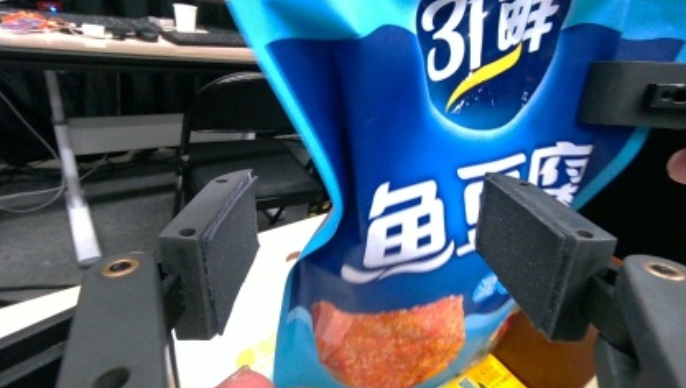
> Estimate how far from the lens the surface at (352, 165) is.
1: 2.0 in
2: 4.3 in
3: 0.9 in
2
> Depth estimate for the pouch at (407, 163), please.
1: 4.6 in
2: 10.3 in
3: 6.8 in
1
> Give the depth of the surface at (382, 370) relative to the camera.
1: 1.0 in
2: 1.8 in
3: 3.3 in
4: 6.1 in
4
